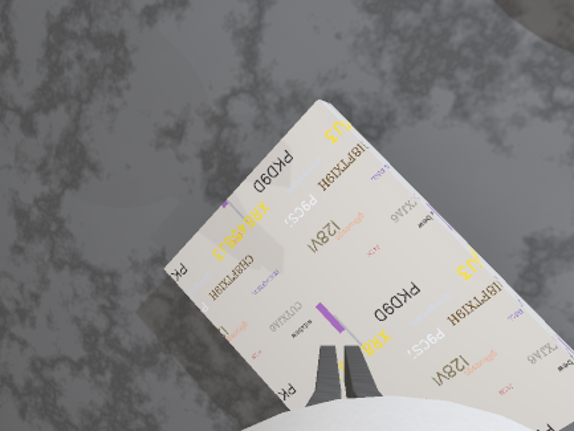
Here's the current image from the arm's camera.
At what distance from the camera does the book at pixel <371, 287> appear in metres? Tell me briefly.
Looks like 0.193 metres.
At what distance from the camera does the spot at <133, 113> appear in metres? Tell me briefly.
Looks like 0.246 metres.
At what distance from the camera does the spot at <195, 143> appear in metres? Tell me briefly.
Looks like 0.237 metres.
